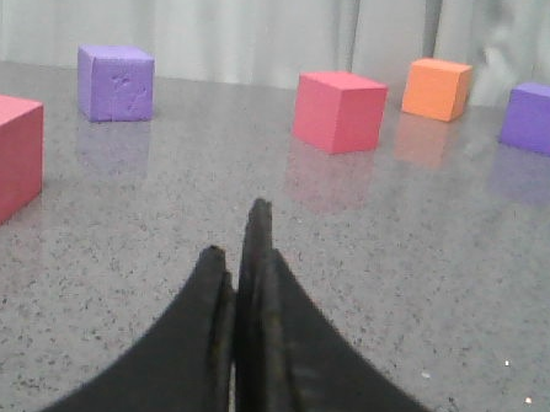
measured depth of pixel (x=438, y=395) - 269 mm
measured depth of pixel (x=538, y=124) - 636 mm
measured depth of pixel (x=369, y=308) - 323 mm
measured depth of pixel (x=297, y=245) - 376 mm
measured depth of pixel (x=143, y=23) - 731 mm
measured depth of pixel (x=123, y=95) - 550 mm
pixel (x=514, y=71) depth - 818 mm
pixel (x=369, y=308) → pixel (x=143, y=23) length - 539 mm
